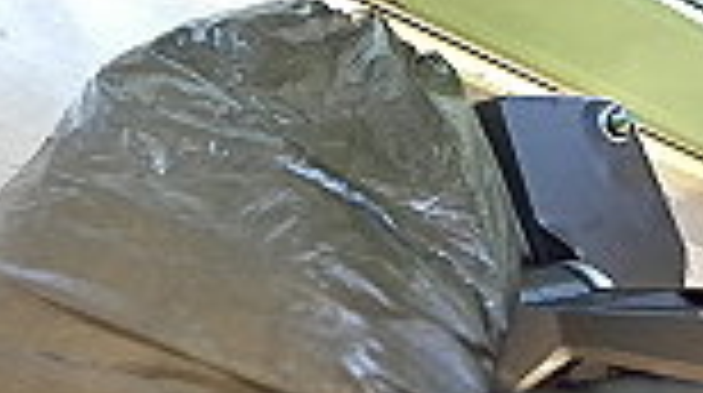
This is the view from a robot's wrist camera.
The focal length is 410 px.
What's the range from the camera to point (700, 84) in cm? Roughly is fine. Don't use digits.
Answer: Eighty-four centimetres
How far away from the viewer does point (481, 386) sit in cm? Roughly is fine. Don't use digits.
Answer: Thirteen centimetres
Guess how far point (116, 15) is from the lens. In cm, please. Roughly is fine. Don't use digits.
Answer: Seventy-four centimetres
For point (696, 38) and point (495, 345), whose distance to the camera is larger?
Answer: Point (696, 38)
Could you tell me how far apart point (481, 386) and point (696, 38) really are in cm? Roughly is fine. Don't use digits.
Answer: Ninety-four centimetres
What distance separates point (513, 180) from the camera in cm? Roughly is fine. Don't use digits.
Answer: Fifty-two centimetres
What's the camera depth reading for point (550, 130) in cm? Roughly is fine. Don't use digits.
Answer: Fifty-seven centimetres
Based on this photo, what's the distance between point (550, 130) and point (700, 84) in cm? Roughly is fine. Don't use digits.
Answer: Fifty-four centimetres
